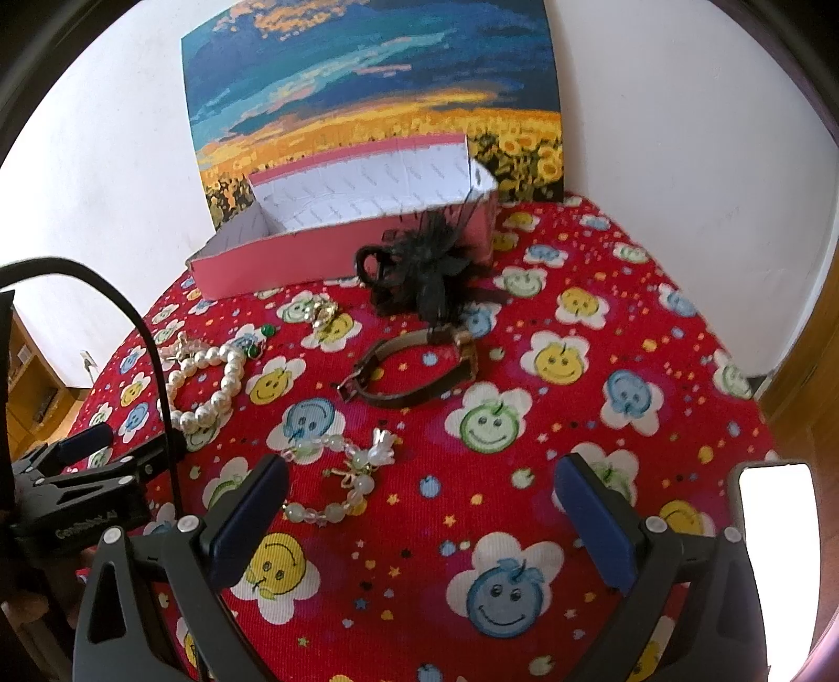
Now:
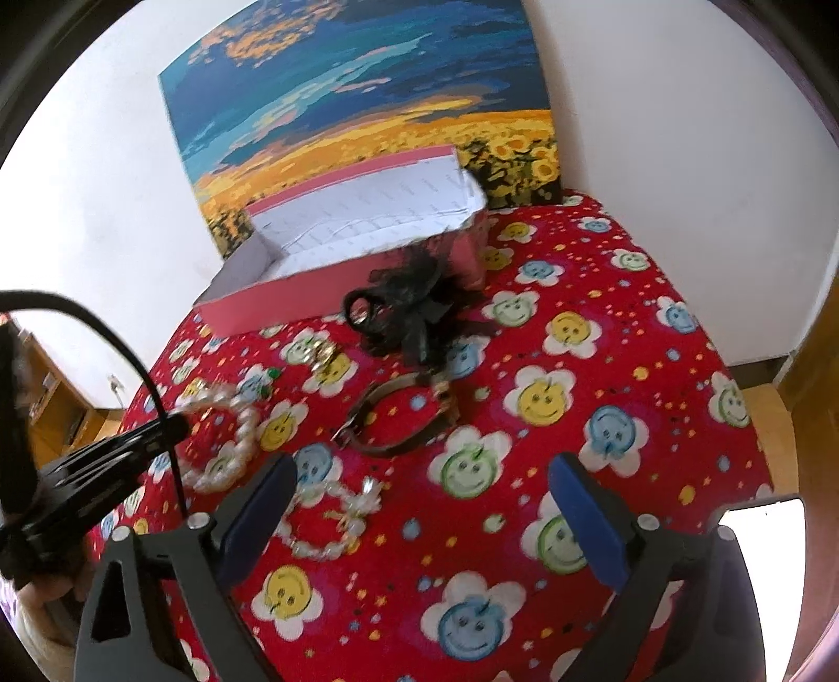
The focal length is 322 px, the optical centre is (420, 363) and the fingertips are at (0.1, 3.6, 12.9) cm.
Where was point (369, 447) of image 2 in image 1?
[379, 397]
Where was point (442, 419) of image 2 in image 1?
[461, 370]
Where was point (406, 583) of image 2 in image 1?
[425, 549]
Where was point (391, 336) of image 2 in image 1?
[405, 291]
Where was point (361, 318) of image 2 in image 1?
[372, 274]
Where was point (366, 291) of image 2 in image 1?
[380, 247]
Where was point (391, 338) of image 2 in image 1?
[404, 293]
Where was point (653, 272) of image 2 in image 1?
[651, 265]
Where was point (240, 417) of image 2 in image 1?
[228, 371]
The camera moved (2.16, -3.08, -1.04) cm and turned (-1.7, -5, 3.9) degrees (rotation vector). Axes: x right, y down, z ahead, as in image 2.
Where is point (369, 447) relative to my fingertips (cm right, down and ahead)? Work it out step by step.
Same point in image 1: (379, 397)
Lens distortion: small
Without the rotation = (379, 397) rotated by (1.7, 5, -3.9) degrees = (409, 389)
Disparity in y = 389 - 447 = -58 px
Pixels from centre = 389 - 363 = 26 px
Depth = (focal length * move down - pixels from centre * move ahead) / disparity = (322 * (-3.08) - 26 * (-1.04)) / (-58) = (-991.76 - (-27.04)) / (-58) = -964.72 / (-58) = 16.6 cm
Right of the camera ~ -2.7 cm
Down from the camera ~ 4.5 cm
Offset = (right, down, depth) - fingertips = (-2.7, 4.5, 16.6) - (0.1, 3.6, 12.9) = (-2.8, 0.9, 3.7) cm
If I closed now, would that point be between the fingertips? no
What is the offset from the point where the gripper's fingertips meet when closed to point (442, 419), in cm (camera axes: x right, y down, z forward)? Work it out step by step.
Same point in image 1: (461, 370)
Lens distortion: small
Without the rotation = (461, 370) rotated by (1.7, 5, -3.9) degrees = (490, 357)
Disparity in y = 357 - 419 = -62 px
Pixels from centre = 357 - 363 = -6 px
Depth = (focal length * move down - pixels from centre * move ahead) / disparity = (322 * (-3.08) - (-6) * (-1.04)) / (-62) = (-991.76 - 6.24) / (-62) = -998 / (-62) = 16.1 cm
Right of the camera = (x - centre x) * depth / focal length = (442 - 420) * 16.1 / 322 = 1.1 cm
Down from the camera = (y - centre y) * depth / focal length = (419 - 363) * 16.1 / 322 = 2.8 cm
Offset = (right, down, depth) - fingertips = (1.1, 2.8, 16.1) - (0.1, 3.6, 12.9) = (1.0, -0.8, 3.2) cm
If I closed now, would that point be between the fingertips? no
